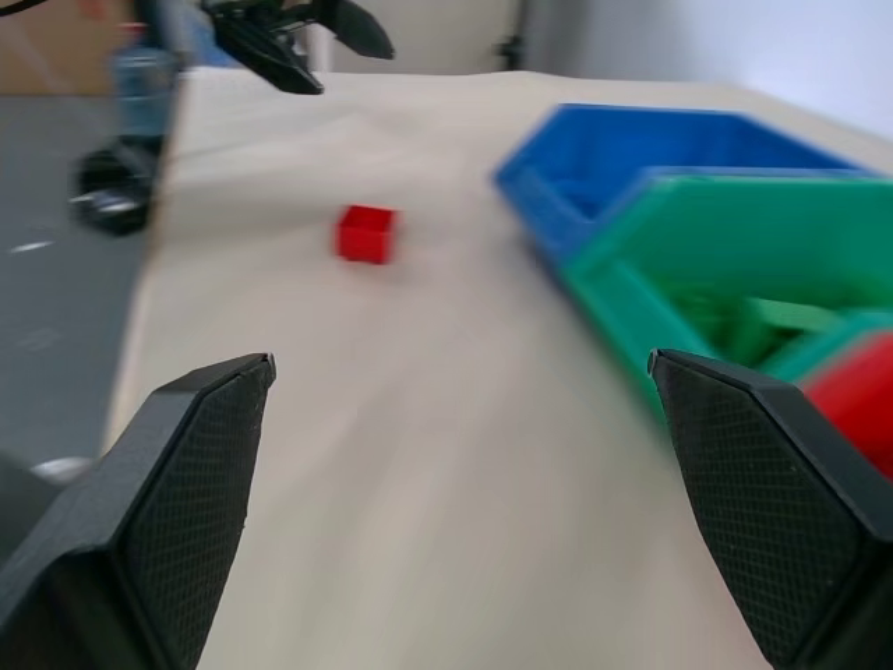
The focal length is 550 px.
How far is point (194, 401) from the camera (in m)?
0.072
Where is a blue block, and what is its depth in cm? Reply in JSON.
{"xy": [583, 166], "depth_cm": 36.0}
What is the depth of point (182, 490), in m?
0.065
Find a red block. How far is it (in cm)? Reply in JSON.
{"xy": [364, 237], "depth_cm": 30.3}
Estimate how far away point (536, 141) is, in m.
0.345
